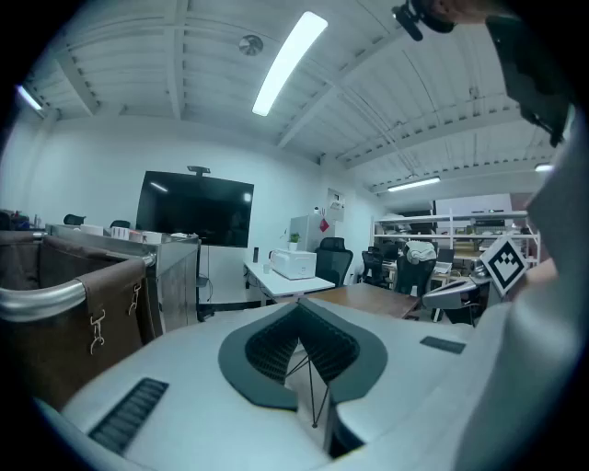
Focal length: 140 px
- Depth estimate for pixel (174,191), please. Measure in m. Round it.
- about 1.08 m
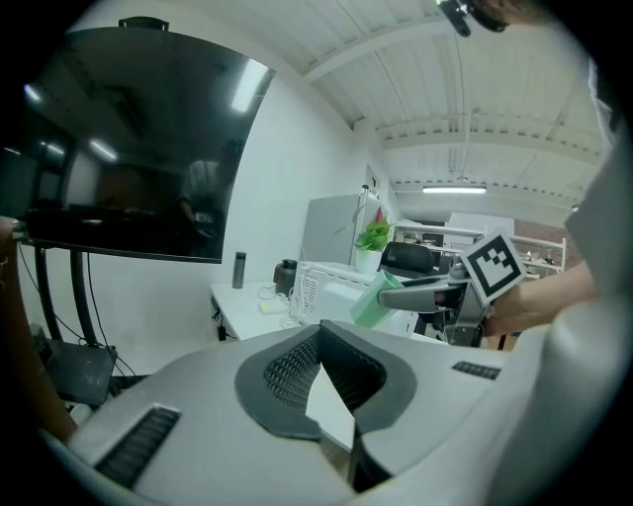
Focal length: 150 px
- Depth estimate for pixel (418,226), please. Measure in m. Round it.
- about 2.98 m
